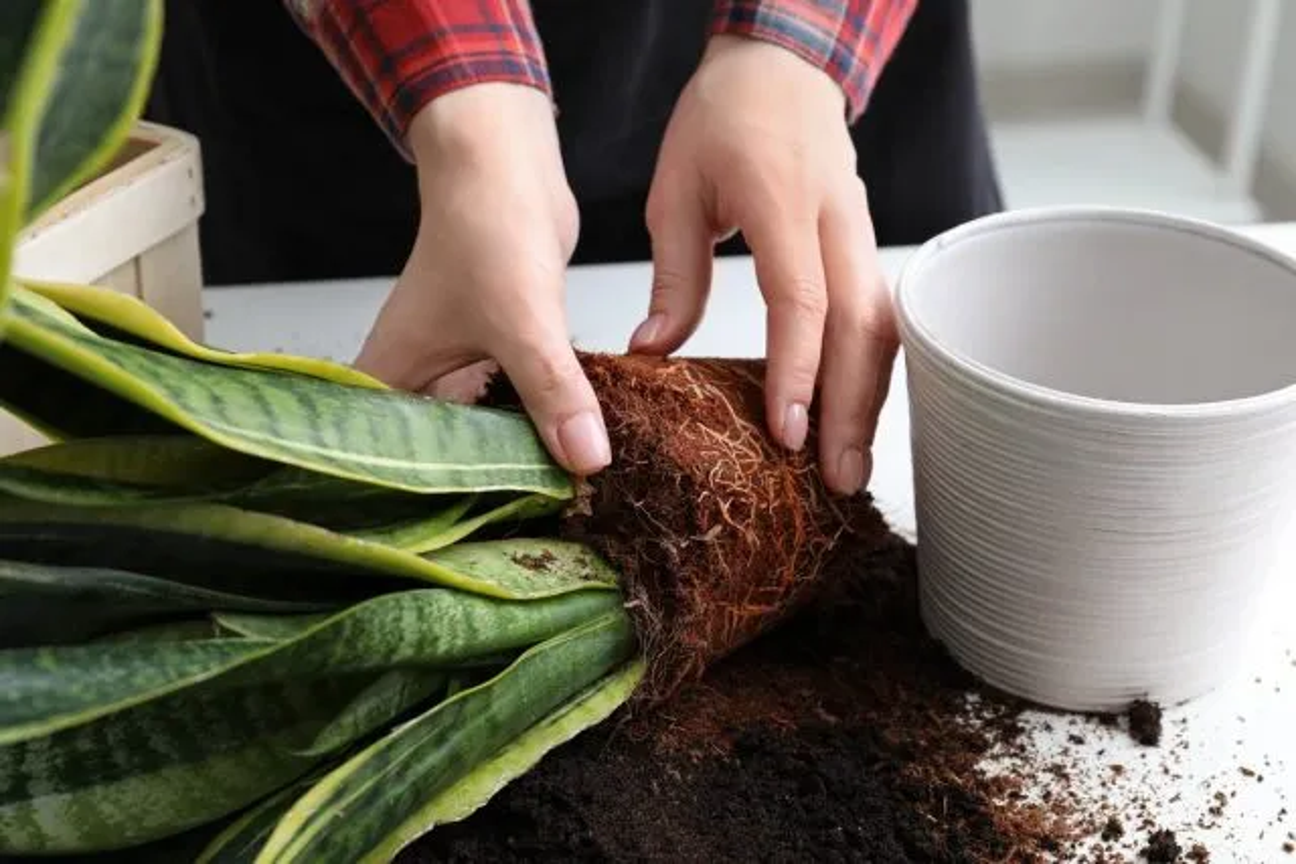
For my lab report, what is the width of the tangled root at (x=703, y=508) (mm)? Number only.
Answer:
111
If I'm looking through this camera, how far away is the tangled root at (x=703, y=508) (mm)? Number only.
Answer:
856
